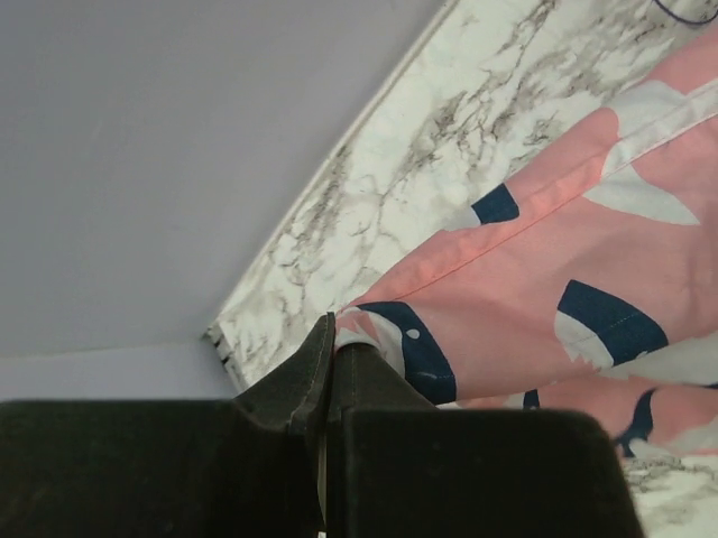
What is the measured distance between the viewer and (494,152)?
0.391 metres

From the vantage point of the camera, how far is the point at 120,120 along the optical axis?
1.119 feet

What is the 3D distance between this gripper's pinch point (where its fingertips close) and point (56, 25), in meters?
0.283

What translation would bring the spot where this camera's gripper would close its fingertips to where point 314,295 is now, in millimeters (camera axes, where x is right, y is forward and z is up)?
(-49, 366, -6)

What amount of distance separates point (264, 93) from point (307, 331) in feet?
0.863

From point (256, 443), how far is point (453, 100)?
429 millimetres

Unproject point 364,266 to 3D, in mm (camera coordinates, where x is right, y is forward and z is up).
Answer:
(2, 474, 9)

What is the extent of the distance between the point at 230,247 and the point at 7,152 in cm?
25.3

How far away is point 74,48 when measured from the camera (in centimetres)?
28.7

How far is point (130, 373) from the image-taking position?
0.561 m

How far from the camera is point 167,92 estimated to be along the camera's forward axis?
0.346 meters

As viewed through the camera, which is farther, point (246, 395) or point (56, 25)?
point (56, 25)

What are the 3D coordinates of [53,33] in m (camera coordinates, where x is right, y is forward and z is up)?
(-0.195, 0.275, 0.153)

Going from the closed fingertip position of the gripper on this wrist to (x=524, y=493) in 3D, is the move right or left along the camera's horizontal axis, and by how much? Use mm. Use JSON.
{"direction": "right", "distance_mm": 18}

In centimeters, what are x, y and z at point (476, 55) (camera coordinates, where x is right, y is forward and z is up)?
(10.6, 40.4, 20.3)

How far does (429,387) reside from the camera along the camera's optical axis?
5.52 inches

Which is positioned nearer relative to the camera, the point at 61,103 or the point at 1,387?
the point at 61,103

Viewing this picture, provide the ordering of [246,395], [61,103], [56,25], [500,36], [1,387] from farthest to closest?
[1,387] > [500,36] > [61,103] > [56,25] > [246,395]

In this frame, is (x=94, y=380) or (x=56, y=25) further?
(x=94, y=380)

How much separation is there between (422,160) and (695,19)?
0.227 meters

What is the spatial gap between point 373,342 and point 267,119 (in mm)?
357

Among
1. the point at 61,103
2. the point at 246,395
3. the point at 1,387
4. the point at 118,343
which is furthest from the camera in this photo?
the point at 118,343

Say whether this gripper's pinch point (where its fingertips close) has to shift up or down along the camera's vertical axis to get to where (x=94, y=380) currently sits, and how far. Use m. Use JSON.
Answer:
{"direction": "down", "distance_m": 0.109}

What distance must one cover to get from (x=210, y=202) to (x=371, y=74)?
0.215m

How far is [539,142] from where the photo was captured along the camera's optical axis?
36.8cm

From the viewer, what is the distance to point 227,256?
550 millimetres

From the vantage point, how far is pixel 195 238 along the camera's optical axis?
1.625ft
